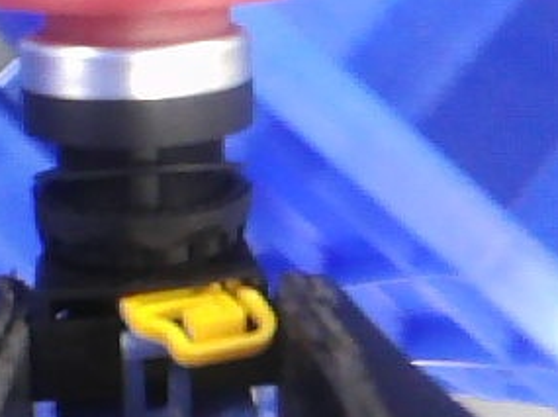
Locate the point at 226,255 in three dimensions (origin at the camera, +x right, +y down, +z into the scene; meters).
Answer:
(-0.006, 0.005, 0.110)

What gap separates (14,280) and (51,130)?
0.060ft

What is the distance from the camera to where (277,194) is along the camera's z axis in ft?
0.762

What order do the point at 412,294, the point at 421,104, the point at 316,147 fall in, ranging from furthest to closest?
the point at 421,104
the point at 412,294
the point at 316,147

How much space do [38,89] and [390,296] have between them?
6.44 inches

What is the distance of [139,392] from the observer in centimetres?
10.4

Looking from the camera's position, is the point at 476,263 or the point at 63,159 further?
the point at 476,263

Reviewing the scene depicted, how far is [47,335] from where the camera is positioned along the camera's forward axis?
103 mm

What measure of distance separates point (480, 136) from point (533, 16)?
57 millimetres

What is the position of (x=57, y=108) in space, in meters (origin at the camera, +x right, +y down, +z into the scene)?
(-0.024, -0.011, 0.102)

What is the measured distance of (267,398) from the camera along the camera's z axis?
0.364 feet

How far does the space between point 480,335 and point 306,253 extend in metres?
0.055

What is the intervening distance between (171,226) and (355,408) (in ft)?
0.099

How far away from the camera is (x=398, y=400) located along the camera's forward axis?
85mm

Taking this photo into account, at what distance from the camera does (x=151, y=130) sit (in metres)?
0.101

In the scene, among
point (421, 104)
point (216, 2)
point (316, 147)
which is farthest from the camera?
point (421, 104)

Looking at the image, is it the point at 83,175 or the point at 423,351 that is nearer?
the point at 83,175

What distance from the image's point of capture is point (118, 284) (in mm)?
104

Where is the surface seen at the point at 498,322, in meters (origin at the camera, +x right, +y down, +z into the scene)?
(0.042, 0.022, 0.198)

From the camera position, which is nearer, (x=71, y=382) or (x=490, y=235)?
(x=71, y=382)

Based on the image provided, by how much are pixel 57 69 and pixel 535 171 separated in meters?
0.303

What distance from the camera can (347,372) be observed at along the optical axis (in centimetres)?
9.0

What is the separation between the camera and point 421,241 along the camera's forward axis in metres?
0.181
